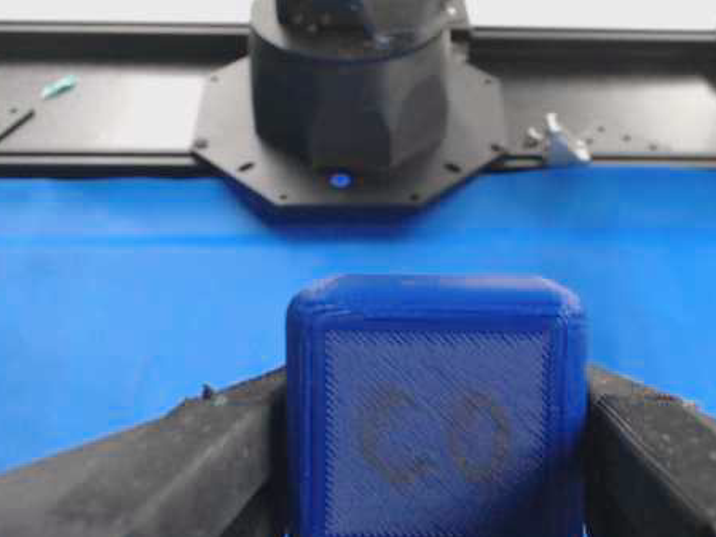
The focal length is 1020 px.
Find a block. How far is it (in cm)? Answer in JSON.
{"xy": [436, 443], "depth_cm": 14.0}
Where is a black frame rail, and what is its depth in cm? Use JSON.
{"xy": [91, 47], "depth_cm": 75.6}
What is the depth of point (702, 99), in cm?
74.4
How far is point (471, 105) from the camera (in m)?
0.676
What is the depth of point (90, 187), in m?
0.628
